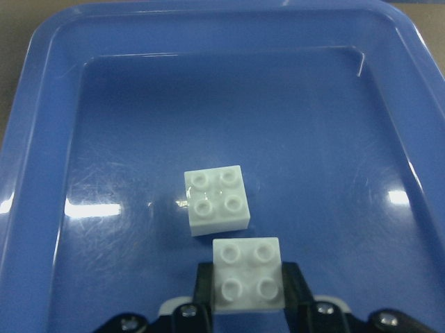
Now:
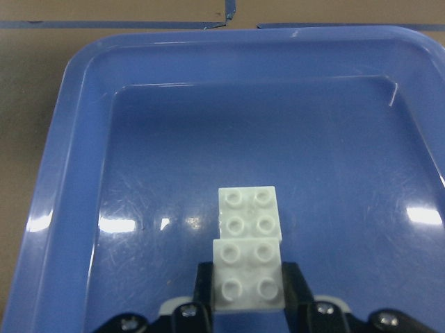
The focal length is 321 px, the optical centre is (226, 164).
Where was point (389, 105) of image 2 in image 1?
[357, 76]
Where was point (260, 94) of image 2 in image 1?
[230, 64]
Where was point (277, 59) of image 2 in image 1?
[246, 29]
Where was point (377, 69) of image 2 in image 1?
[346, 40]
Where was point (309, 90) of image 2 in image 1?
[279, 61]
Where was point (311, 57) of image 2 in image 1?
[281, 28]
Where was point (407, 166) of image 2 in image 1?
[369, 134]
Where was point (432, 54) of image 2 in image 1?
[397, 24]
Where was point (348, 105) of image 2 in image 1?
[316, 75]
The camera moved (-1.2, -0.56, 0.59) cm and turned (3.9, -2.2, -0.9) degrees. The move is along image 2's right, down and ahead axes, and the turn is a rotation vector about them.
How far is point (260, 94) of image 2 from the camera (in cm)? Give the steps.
Match in image 1: (230, 64)
Lens distortion: small
Without the rotation = (230, 64) rotated by (-3.9, 2.2, 0.9) degrees = (244, 88)
Disparity in x = 244 - 260 = -16 px
Pixels from centre = 244 - 226 = 18 px
Depth = (focal length × move right - pixels from centre × move ahead) / disparity = (321 × (-1.2) - 18 × 0.59) / (-16) = (-385.2 - 10.62) / (-16) = -395.82 / (-16) = 24.7 cm
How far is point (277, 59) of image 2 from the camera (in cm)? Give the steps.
Match in image 1: (246, 29)
Lens distortion: small
Without the rotation = (246, 29) rotated by (-3.9, 2.2, 0.9) degrees = (260, 54)
Disparity in x = 260 - 277 = -17 px
Pixels from centre = 260 - 226 = 34 px
Depth = (focal length × move right - pixels from centre × move ahead) / disparity = (321 × (-1.2) - 34 × 0.59) / (-17) = (-385.2 - 20.06) / (-17) = -405.26 / (-17) = 23.8 cm
